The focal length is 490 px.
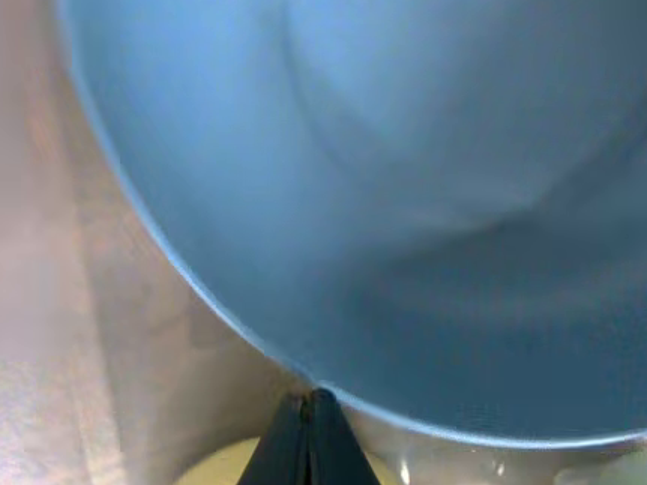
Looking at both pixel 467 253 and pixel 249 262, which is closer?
pixel 249 262

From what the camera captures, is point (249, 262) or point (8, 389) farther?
point (8, 389)

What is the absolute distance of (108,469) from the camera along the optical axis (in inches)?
6.69

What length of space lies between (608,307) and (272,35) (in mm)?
126

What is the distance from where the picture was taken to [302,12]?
14.7 cm

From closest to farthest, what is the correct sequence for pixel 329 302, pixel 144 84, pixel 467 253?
1. pixel 144 84
2. pixel 329 302
3. pixel 467 253

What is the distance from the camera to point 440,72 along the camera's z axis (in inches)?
6.21

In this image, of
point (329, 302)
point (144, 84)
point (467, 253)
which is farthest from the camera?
point (467, 253)

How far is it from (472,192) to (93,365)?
0.464ft

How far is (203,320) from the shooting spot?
0.17 m

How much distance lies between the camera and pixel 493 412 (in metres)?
0.12

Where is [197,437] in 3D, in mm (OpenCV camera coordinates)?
(-45, 70, 173)

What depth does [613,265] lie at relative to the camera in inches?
5.89

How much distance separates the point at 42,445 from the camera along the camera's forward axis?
16.6cm

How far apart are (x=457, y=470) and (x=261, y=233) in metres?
0.13

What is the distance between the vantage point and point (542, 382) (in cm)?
12.8

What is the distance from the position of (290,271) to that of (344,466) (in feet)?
0.23

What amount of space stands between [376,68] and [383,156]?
28 mm

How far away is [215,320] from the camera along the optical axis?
0.554 ft

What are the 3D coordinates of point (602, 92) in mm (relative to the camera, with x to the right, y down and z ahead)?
(93, -50, 163)

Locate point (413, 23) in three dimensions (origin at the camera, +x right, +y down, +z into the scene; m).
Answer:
(0.028, -0.069, 0.154)

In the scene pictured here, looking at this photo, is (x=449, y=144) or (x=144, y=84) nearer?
(x=144, y=84)

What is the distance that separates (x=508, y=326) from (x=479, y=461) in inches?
2.95
